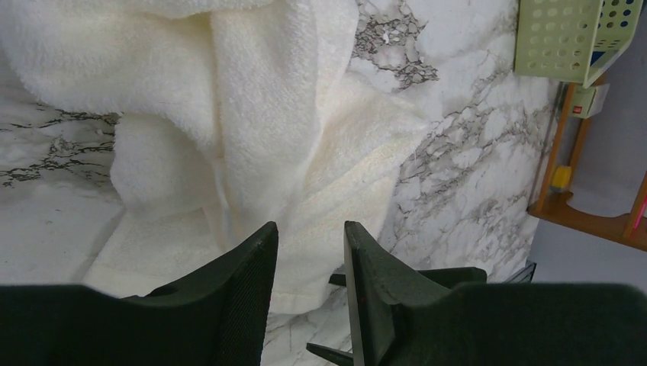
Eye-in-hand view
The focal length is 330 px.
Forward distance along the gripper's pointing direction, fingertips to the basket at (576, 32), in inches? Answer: 11.1 in
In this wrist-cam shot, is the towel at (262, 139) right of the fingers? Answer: No
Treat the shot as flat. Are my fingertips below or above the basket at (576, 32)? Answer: Below
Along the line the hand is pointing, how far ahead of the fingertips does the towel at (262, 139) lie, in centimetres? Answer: 2.8 cm
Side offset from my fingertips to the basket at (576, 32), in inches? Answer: Right 11.3 in
